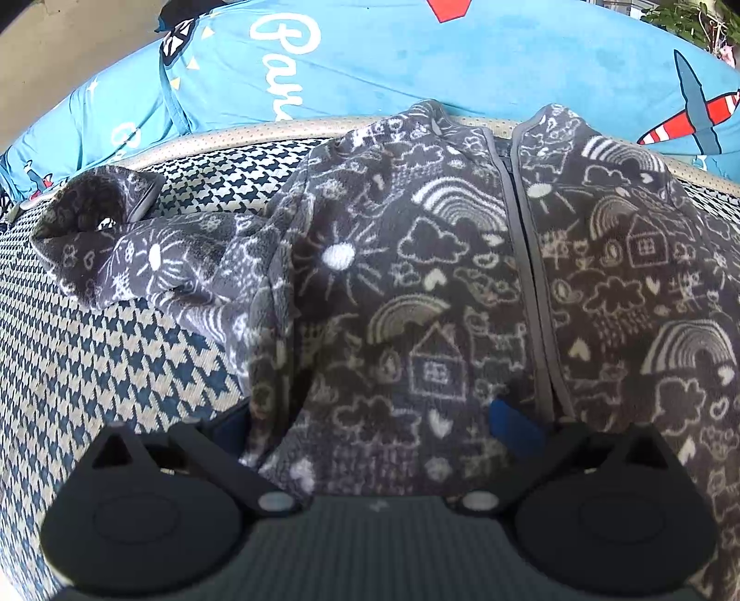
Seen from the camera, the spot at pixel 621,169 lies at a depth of 20cm.
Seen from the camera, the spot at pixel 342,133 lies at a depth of 30cm.
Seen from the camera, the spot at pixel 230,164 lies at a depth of 30cm.
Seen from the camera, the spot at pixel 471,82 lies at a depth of 27cm.
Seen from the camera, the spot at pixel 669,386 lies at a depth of 12cm.
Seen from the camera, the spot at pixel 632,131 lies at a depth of 25cm.
